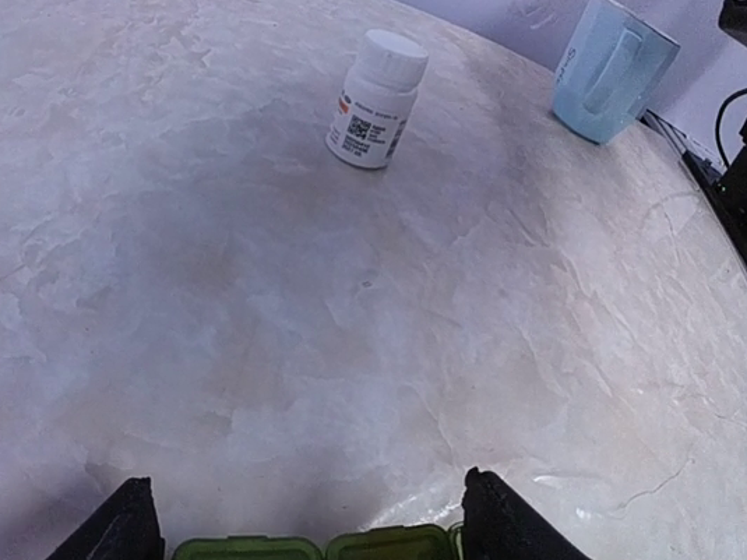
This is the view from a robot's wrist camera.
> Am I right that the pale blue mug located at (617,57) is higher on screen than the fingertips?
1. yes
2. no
1. yes
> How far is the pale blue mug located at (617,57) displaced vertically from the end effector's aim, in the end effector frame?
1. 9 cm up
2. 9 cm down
1. 9 cm up
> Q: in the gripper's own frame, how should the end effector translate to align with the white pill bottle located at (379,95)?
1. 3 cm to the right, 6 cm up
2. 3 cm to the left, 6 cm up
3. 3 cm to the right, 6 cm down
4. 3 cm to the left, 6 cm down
1. 3 cm to the right, 6 cm up
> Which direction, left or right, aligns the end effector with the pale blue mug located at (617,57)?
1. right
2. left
1. right
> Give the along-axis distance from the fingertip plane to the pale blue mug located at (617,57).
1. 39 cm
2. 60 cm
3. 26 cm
3. 26 cm
